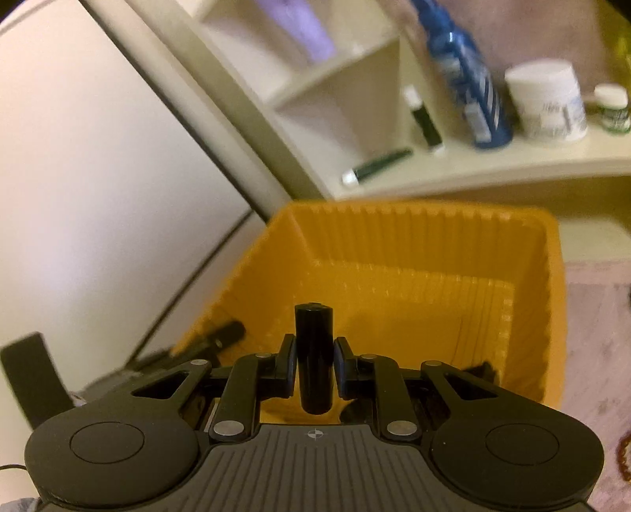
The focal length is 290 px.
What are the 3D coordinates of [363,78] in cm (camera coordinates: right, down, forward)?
(5.6, -21.1, 27.1)

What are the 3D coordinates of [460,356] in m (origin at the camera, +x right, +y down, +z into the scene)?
(0.115, 0.066, 0.204)

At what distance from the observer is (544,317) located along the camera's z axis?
13.9 cm

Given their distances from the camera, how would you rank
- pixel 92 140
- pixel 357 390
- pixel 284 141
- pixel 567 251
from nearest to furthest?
1. pixel 357 390
2. pixel 567 251
3. pixel 284 141
4. pixel 92 140

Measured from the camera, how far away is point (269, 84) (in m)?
0.26

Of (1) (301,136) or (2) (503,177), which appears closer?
(2) (503,177)

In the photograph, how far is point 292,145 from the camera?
0.28m

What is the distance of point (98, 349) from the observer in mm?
351

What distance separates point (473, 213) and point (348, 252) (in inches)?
5.49

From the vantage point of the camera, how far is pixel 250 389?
72mm

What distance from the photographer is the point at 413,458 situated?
4.7cm

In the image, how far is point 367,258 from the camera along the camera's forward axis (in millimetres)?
304

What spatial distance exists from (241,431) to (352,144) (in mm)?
345

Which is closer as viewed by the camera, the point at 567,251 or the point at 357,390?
the point at 357,390

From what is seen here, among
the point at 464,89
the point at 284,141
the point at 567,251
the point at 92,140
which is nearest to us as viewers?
the point at 464,89

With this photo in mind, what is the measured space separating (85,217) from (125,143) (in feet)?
0.42

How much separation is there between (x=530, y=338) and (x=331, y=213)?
0.688 ft

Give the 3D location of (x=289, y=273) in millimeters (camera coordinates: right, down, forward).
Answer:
(-25, 2, 321)

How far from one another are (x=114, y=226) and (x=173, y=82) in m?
0.24

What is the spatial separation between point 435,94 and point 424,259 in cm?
16.9

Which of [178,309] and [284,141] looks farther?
[178,309]

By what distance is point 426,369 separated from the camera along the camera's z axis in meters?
0.08

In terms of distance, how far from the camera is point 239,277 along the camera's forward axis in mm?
275
